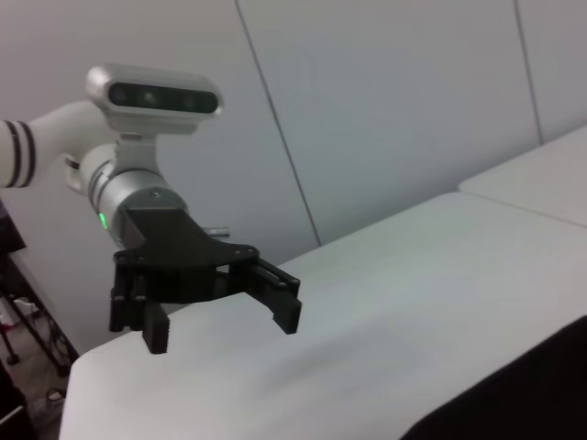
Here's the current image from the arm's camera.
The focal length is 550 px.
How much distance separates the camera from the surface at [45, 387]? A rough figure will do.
The depth is 2646 mm.
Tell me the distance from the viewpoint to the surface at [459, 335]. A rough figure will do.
That's 504 mm.
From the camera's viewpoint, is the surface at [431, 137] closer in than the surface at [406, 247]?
no
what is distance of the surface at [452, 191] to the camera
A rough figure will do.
Estimated at 907 mm.
